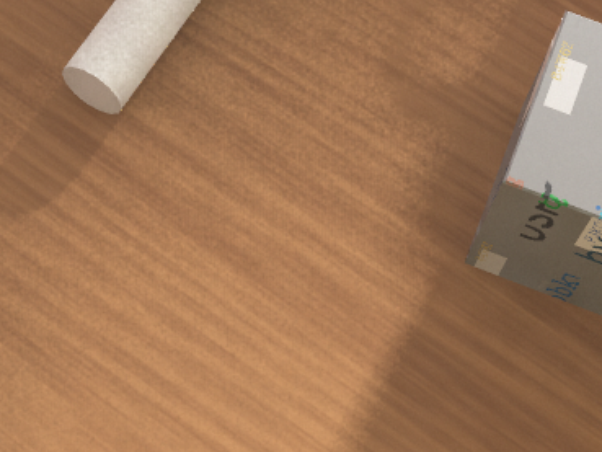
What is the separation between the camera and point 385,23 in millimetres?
555

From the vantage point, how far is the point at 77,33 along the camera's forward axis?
0.54 meters

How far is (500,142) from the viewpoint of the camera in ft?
1.77

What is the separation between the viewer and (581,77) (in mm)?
474

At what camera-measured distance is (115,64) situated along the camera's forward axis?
0.51m
